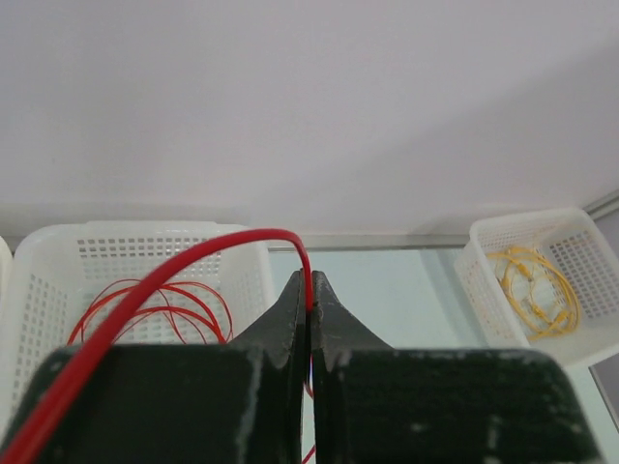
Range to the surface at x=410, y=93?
The camera is 37.4 centimetres from the surface at x=410, y=93.
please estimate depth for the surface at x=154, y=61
29.2 centimetres, roughly.
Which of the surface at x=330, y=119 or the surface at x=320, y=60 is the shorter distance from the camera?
Pretty sure it's the surface at x=320, y=60.
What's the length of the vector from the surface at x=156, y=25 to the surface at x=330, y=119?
Straight line: 18.0 centimetres.
